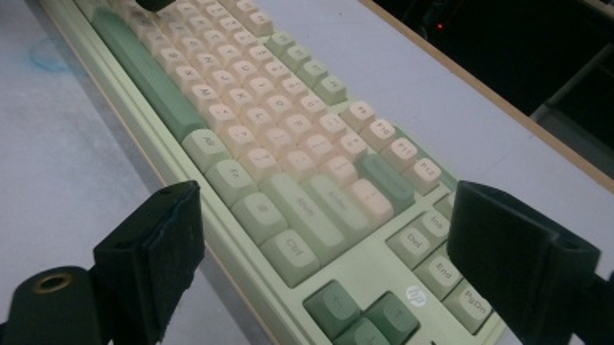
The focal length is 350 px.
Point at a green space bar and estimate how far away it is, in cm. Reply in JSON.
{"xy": [179, 115], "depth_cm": 18.2}
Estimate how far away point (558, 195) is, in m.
0.318
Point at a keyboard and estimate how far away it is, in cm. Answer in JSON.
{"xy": [328, 190], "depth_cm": 17.9}
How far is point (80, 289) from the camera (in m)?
0.061
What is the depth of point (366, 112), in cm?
22.4
